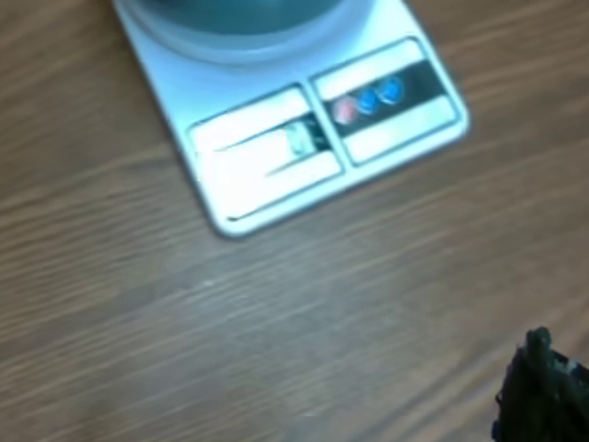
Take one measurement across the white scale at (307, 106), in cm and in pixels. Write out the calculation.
Real size ≈ 15.1 cm
Edge pixels: (161, 108), (401, 1)
Size in the image = √((401 - 161)² + (108 - 1)²) = 263 px
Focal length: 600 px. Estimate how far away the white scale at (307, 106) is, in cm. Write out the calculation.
Distance from the camera = focal length · real size / size in the image = 600 · 15.1 / 263 = 34.4 cm
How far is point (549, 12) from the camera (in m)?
0.37
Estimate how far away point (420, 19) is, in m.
0.37
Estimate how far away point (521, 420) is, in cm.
9.5
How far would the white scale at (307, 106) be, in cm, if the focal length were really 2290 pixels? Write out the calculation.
Distance from the camera = focal length · real size / size in the image = 2290 · 15.1 / 263 = 131.5 cm
